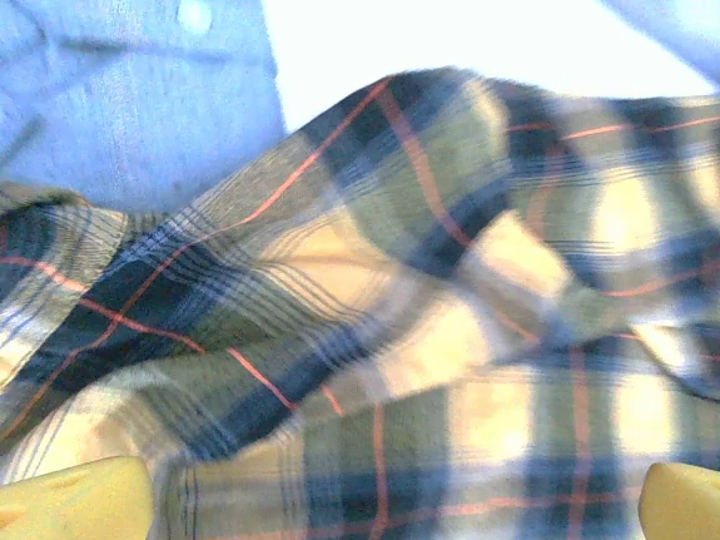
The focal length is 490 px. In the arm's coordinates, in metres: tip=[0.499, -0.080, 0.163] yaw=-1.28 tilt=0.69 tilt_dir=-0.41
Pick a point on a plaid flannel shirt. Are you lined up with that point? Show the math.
Plaid flannel shirt: at (413, 377)
Where the gripper would land if it went straight down: (266, 407)
Error right in the image ~ 0.065 m
Error up in the image ~ 0.009 m
Image right, in the arm's axes = (cos(yaw), sin(yaw)) = (cos(-1.28), sin(-1.28)) = (0.287, -0.958)
Image up, in the arm's axes = (-sin(yaw), cos(yaw)) = (0.958, 0.287)
Move = error right * image right + error up * image up = 0.065 * (0.287, -0.958) + 0.009 * (0.958, 0.287) = (0.027, -0.060) m
New position = tip + move = (0.499, -0.080) + (0.027, -0.060) = (0.526, -0.140) m
Length of the move = sqrt(0.027**2 + (-0.060)**2) = 0.066 m
Lined up (within 0.02 m)? 0.066 >= 0.02, so no
